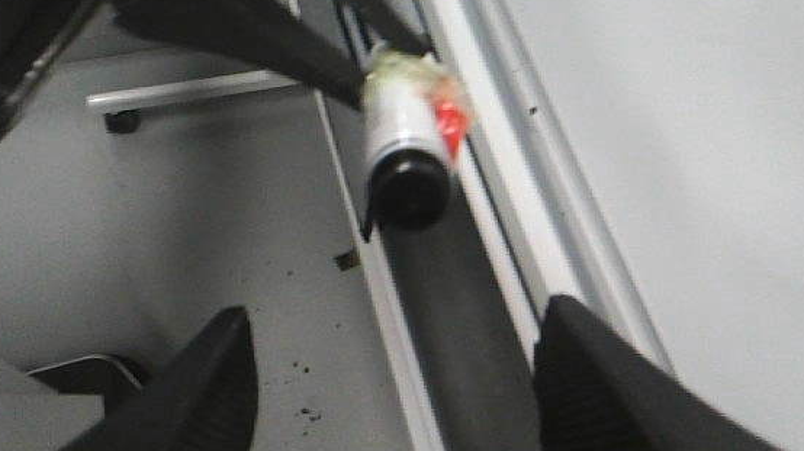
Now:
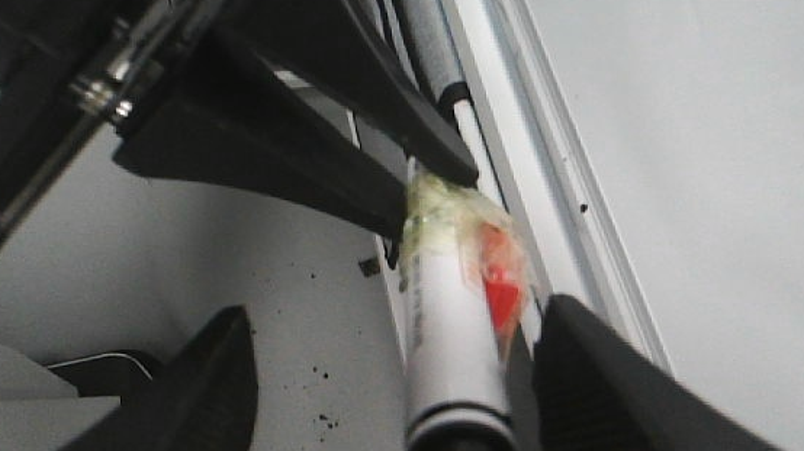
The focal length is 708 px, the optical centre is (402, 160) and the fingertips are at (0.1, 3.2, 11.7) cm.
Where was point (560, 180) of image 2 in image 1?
[512, 91]
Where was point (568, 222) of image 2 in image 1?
[519, 126]
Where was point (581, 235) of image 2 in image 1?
[531, 136]
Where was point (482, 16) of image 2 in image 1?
out of view
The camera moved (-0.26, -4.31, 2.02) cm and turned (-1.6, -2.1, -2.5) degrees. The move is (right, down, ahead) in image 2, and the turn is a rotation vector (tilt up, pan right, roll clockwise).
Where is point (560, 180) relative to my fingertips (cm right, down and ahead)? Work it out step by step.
Match in image 1: (512, 91)
Lens distortion: small
Without the rotation = (512, 91) rotated by (1.6, 2.1, 2.5) degrees = (542, 76)
Disparity in y = 76 - 180 = -104 px
Pixels from centre = 76 - 160 = -84 px
Depth = (focal length · move down - pixels from centre · move ahead) / disparity = (708 · (-4.31) - (-84) · 2.02) / (-104) = (-3051.48 - (-169.68)) / (-104) = -2881.8 / (-104) = 27.7 cm
Right of the camera = (x - centre x) · depth / focal length = (560 - 402) · 27.7 / 708 = 6.2 cm
Down from the camera = (y - centre y) · depth / focal length = (180 - 160) · 27.7 / 708 = 0.8 cm
Offset = (right, down, depth) - fingertips = (6.2, 0.8, 27.7) - (0.1, 3.2, 11.7) = (6.1, -2.4, 16.0) cm
Is that point where the fingertips would close? no
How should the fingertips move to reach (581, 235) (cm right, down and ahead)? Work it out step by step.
Match in image 1: (531, 136)
Lens distortion: small
Without the rotation = (531, 136) rotated by (1.6, 2.1, 2.5) degrees = (560, 122)
Disparity in y = 122 - 235 = -113 px
Pixels from centre = 122 - 160 = -38 px
Depth = (focal length · move down - pixels from centre · move ahead) / disparity = (708 · (-4.31) - (-38) · 2.02) / (-113) = (-3051.48 - (-76.76)) / (-113) = -2974.72 / (-113) = 26.3 cm
Right of the camera = (x - centre x) · depth / focal length = (581 - 402) · 26.3 / 708 = 6.6 cm
Down from the camera = (y - centre y) · depth / focal length = (235 - 160) · 26.3 / 708 = 2.8 cm
Offset = (right, down, depth) - fingertips = (6.6, 2.8, 26.3) - (0.1, 3.2, 11.7) = (6.5, -0.4, 14.6) cm
Is that point where the fingertips would close? no
